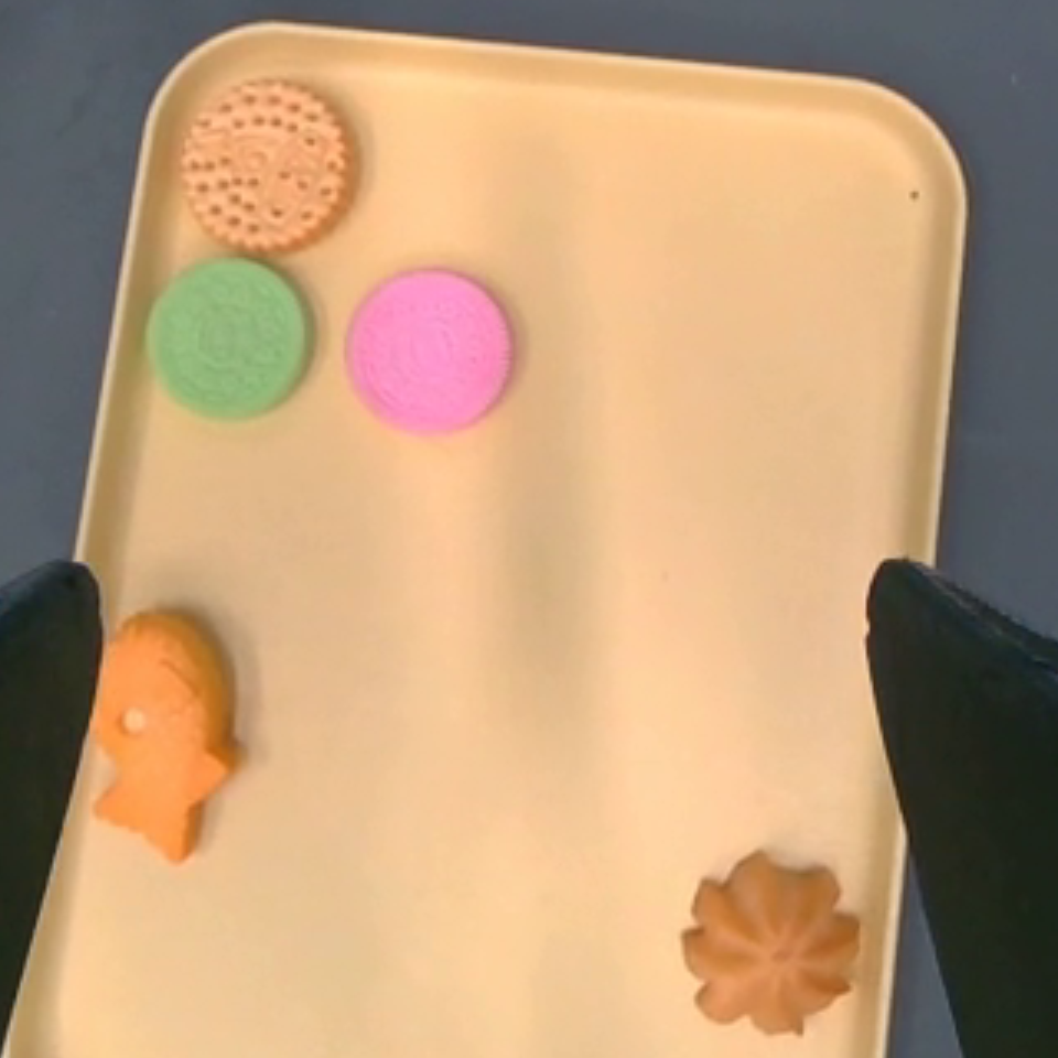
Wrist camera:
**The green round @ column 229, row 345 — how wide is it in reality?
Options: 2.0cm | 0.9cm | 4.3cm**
4.3cm

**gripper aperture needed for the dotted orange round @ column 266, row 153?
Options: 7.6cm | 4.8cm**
4.8cm

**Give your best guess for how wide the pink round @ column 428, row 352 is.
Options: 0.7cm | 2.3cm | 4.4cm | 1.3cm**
4.4cm

